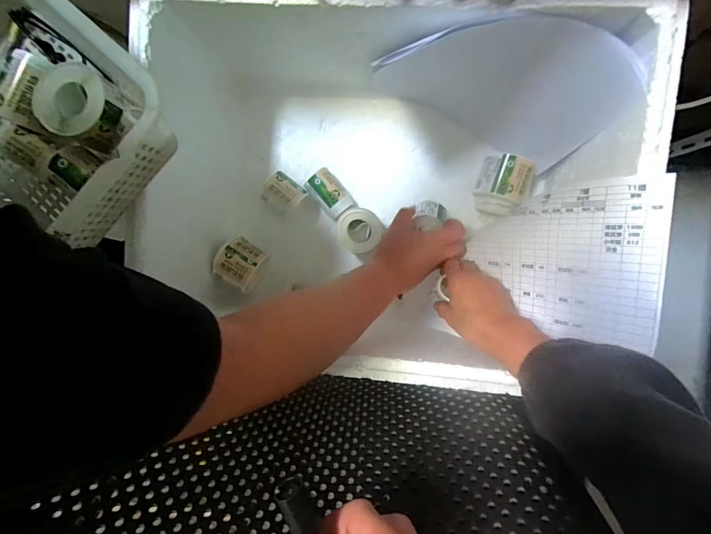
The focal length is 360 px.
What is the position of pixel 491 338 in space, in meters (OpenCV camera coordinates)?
(0.140, 0.073, 0.373)

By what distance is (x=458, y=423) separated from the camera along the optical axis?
37.0 centimetres

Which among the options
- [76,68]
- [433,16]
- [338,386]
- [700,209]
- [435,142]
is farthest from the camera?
[700,209]

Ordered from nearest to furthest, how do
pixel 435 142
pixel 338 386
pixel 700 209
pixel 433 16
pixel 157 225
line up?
1. pixel 433 16
2. pixel 157 225
3. pixel 338 386
4. pixel 435 142
5. pixel 700 209

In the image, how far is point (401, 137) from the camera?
0.565 meters

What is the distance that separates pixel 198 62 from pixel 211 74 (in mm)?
22

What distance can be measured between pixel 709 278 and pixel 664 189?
0.783 m

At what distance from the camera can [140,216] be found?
0.385m

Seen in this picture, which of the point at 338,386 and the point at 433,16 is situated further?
the point at 338,386

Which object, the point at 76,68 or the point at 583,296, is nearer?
the point at 76,68

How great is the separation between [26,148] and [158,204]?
12.4 centimetres

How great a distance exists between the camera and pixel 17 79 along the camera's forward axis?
0.328 metres

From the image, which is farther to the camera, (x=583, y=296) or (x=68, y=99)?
(x=583, y=296)

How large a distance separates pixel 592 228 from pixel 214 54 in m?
0.547

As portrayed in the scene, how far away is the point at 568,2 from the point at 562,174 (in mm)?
219

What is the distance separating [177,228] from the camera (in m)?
0.453

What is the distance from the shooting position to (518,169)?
492 mm

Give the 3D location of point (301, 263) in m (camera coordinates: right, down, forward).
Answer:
(-0.094, -0.007, 0.612)

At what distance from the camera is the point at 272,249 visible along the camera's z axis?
2.012 feet

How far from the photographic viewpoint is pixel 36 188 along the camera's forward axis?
1.225 ft

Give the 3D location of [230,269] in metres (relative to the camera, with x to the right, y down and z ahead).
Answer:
(-0.187, 0.003, 0.530)

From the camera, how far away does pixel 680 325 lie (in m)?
0.886

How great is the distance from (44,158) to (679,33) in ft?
2.009
